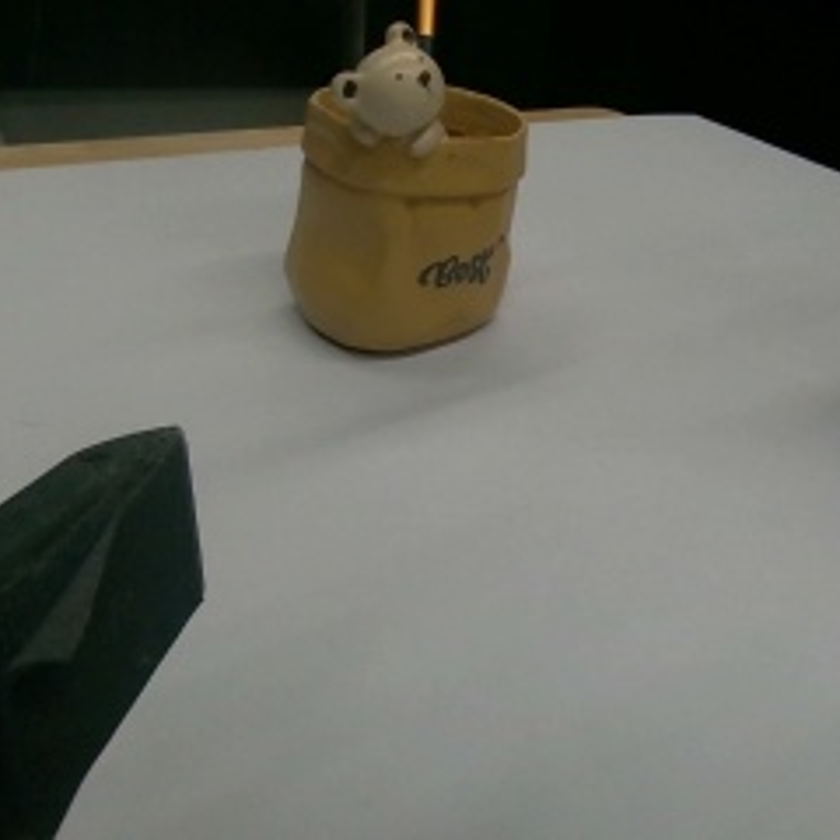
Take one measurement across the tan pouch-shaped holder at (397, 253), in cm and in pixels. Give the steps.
Actual size ≈ 7.3 cm
Edge pixels: (300, 204), (508, 233)
Apparent size = √((508 - 300)² + (233 - 204)²) = 210 px
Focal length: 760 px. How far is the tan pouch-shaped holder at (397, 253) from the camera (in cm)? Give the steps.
Depth = focal length · actual size / apparent size = 760 · 7.3 / 210 = 26.4 cm
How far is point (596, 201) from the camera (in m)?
0.44
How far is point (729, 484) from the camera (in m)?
0.24
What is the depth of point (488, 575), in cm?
19.7
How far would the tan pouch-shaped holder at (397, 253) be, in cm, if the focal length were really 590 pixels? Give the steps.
Depth = focal length · actual size / apparent size = 590 · 7.3 / 210 = 20.5 cm
